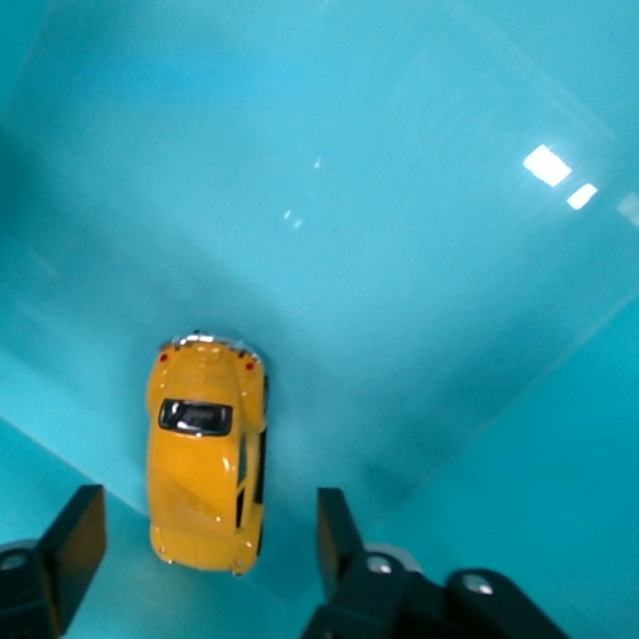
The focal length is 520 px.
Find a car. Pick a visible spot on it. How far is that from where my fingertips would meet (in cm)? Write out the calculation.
Where the fingertips would meet: pixel (213, 511), depth: about 16.4 cm
Car: pixel (206, 456), depth: about 19.4 cm
Ahead = object depth - fingertip depth = 19.4 - 16.4 = 3.0 cm
Right of the fingertips: about -0.5 cm
Down from the fingertips: about -1.0 cm
Total distance = sqrt(ahead^2 + right^2 + down^2) = sqrt(3.0^2 + (-0.5)^2 + (-1.0)^2) = 3.2 cm
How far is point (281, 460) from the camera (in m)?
0.23
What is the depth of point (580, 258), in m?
0.18
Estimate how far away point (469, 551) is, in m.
0.18
